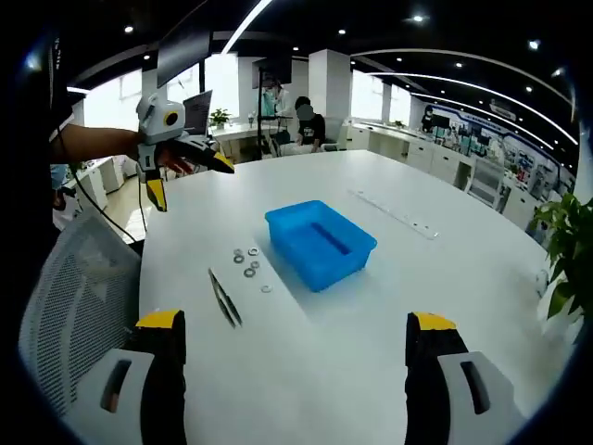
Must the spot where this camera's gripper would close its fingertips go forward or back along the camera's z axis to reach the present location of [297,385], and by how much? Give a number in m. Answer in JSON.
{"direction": "forward", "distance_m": 0.034}

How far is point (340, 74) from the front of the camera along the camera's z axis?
3.353m

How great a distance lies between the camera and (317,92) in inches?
142.54

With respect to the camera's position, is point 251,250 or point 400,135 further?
point 400,135

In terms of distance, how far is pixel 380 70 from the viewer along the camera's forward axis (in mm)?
3780

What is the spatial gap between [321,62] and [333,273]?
4.658m

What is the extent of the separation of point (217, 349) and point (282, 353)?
79 millimetres

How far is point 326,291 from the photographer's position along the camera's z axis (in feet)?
0.894

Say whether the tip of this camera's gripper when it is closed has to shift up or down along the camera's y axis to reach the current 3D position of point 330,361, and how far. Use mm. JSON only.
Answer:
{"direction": "down", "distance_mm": 92}

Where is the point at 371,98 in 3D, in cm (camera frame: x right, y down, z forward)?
(197.7, -347.8, 424.2)

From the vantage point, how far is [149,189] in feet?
0.740

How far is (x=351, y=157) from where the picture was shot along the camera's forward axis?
0.957m

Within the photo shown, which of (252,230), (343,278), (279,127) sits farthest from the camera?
(279,127)

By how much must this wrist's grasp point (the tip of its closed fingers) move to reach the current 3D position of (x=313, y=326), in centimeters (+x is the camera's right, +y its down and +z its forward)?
(1.5, 6.4, 9.9)

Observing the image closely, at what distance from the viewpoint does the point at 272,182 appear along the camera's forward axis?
2.031 ft

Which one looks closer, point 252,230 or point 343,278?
point 343,278

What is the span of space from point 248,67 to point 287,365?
15.436 ft

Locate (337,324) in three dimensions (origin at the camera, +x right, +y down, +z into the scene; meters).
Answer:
(0.051, 0.125, 0.227)

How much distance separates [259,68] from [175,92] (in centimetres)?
261.1

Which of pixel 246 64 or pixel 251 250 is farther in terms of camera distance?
pixel 246 64

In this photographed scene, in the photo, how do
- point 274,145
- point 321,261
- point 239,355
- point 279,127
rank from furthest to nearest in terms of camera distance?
1. point 274,145
2. point 279,127
3. point 321,261
4. point 239,355

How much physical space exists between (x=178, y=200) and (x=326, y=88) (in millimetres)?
4188

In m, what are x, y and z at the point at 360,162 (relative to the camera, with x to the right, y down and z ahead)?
(0.299, -0.306, 0.871)

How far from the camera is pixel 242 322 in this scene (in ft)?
0.739

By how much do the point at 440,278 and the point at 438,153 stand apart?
239.1 centimetres

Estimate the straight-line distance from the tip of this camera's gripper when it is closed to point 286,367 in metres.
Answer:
0.110

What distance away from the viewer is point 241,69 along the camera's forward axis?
3.041 metres
